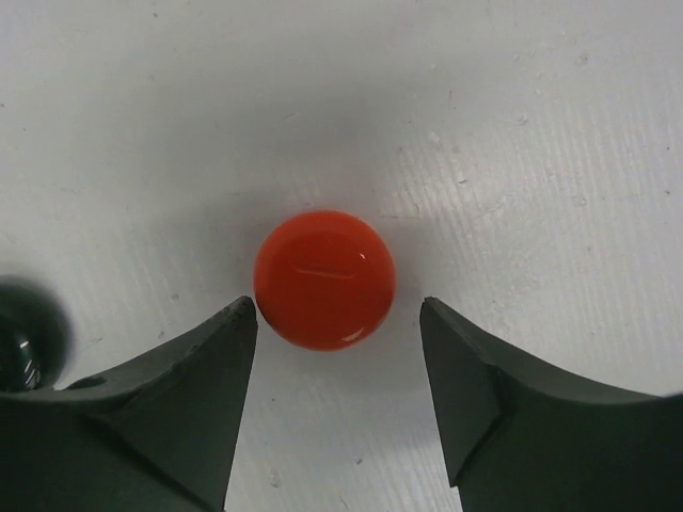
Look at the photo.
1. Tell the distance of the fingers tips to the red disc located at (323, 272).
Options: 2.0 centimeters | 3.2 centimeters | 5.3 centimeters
2.0 centimeters
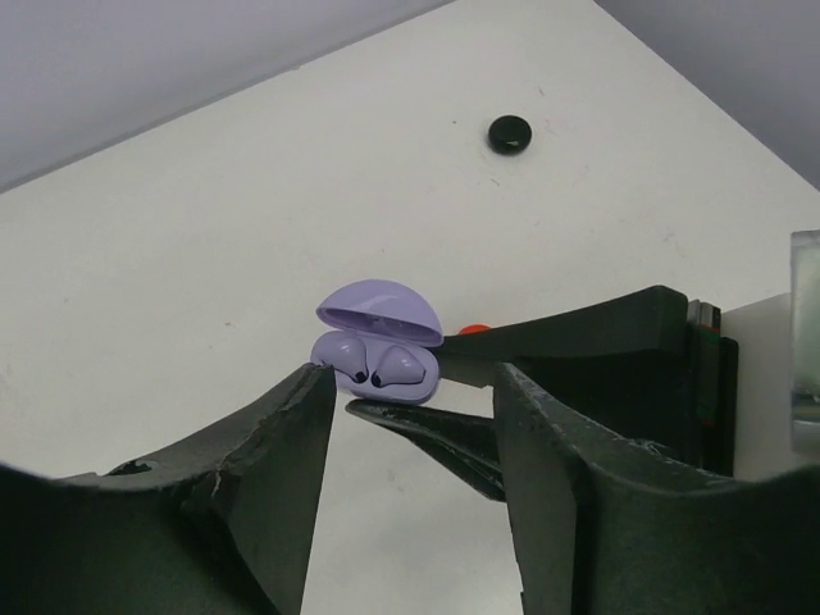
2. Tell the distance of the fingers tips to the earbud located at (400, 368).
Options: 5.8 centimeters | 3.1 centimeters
3.1 centimeters
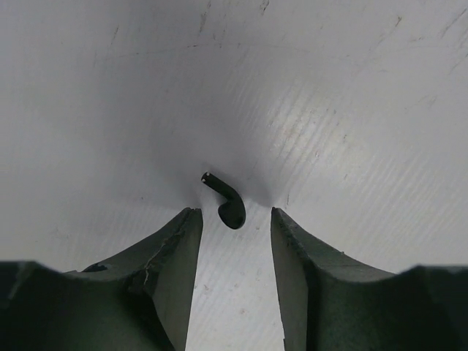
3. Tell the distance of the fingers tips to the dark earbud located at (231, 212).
0.2 centimeters
